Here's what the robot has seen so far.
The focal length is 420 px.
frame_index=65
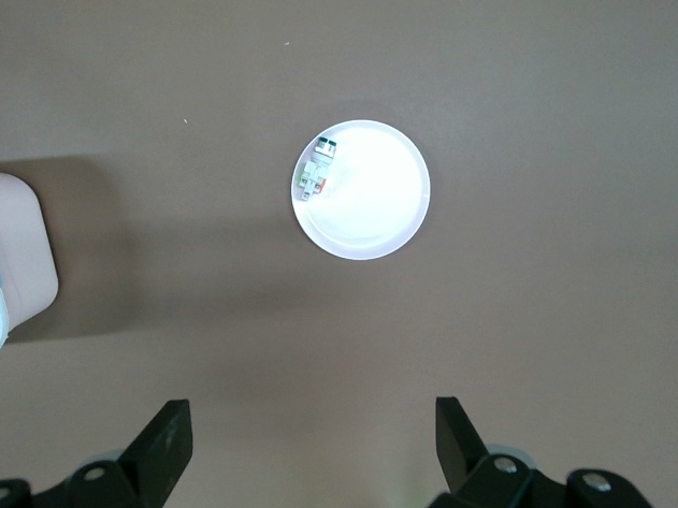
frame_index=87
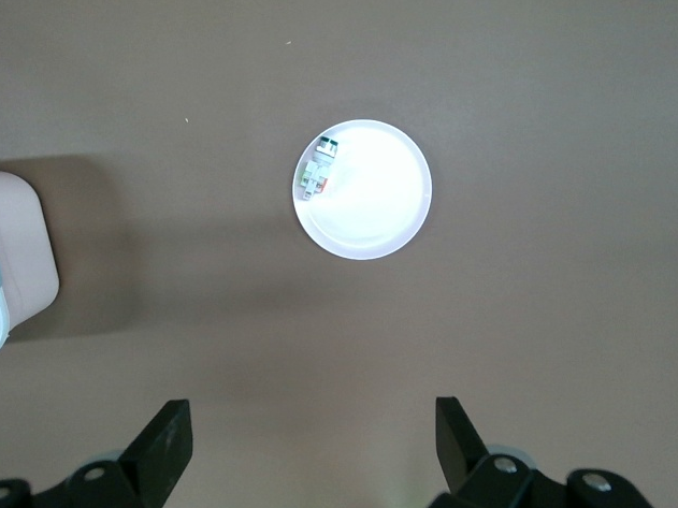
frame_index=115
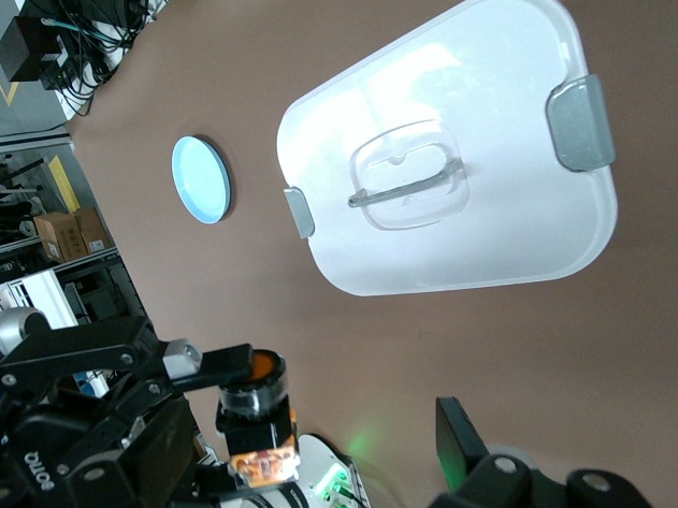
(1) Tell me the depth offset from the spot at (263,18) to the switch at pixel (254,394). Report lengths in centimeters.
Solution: -29.7cm
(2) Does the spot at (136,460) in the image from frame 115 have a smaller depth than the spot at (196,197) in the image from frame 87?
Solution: Yes
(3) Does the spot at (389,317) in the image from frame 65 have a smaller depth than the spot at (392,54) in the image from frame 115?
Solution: No
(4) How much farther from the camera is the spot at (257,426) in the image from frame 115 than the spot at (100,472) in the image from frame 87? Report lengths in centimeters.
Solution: 24.6cm
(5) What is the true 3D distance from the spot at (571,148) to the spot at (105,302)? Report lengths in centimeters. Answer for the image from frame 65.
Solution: 68.5cm
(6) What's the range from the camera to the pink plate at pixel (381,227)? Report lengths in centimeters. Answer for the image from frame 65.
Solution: 57.7cm
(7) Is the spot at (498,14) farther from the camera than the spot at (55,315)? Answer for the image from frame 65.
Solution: No
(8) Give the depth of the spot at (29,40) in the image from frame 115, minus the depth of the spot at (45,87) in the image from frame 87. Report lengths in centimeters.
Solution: 45.4cm
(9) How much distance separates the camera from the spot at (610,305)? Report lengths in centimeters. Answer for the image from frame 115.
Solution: 46.8cm
